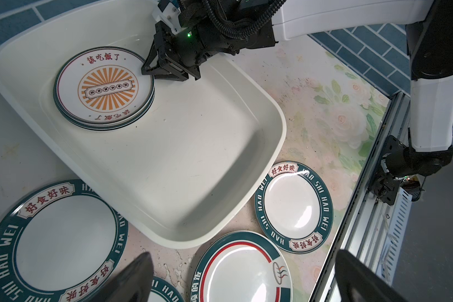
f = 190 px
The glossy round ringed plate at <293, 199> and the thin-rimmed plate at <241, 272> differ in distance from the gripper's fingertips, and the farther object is the glossy round ringed plate.
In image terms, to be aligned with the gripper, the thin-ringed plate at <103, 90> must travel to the right.
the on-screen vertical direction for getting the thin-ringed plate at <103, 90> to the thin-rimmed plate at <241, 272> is down
